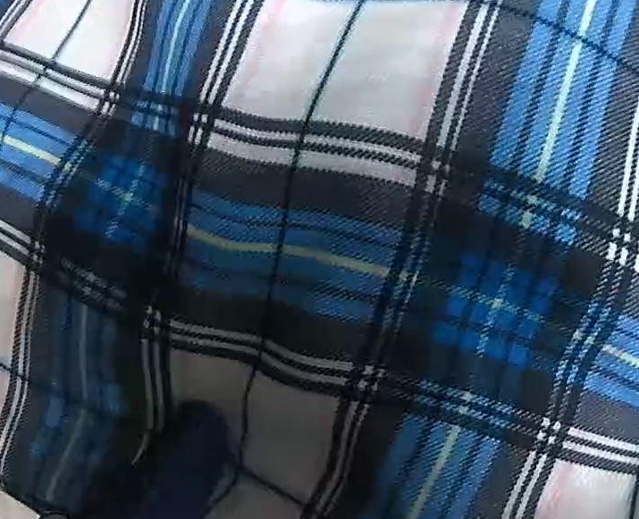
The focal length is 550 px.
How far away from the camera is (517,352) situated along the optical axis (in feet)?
0.275

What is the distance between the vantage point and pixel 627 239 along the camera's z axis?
0.077 meters

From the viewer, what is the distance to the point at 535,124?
7.9 cm

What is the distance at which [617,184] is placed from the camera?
0.254ft
